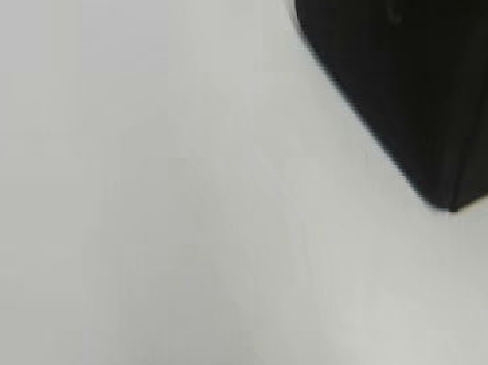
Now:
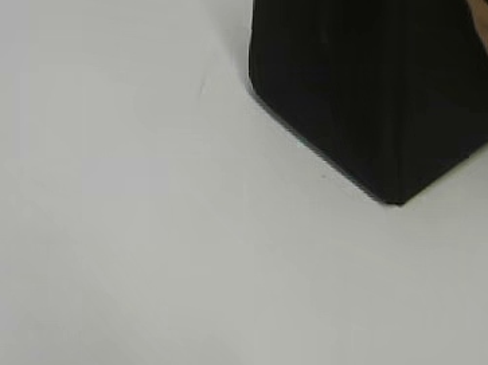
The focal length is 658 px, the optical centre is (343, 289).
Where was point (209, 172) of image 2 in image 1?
[230, 133]
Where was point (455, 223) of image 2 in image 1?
out of view
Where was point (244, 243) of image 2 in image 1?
[259, 240]
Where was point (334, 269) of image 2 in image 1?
[359, 288]
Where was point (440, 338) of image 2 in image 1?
out of view
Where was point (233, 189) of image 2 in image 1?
[256, 162]
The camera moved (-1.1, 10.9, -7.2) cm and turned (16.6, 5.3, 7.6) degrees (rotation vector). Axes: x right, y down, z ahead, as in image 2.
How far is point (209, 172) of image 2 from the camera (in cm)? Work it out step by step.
In image 1: (230, 133)
Lens distortion: small
With the camera's turn undone = (230, 133) rotated by (-16.6, -5.3, -7.6) degrees = (162, 345)
Disparity in y = 345 - 172 = 173 px
Pixels from centre = 345 - 289 = 56 px
Depth = (focal length * move down - pixels from centre * move ahead) / disparity = (658 * 10.9 - 56 * (-7.2)) / 173 = (7172.2 - (-403.2)) / 173 = 7575.4 / 173 = 43.8 cm
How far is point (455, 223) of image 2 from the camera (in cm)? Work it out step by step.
In image 1: out of view, so can't triangulate
Depth: about 41.7 cm
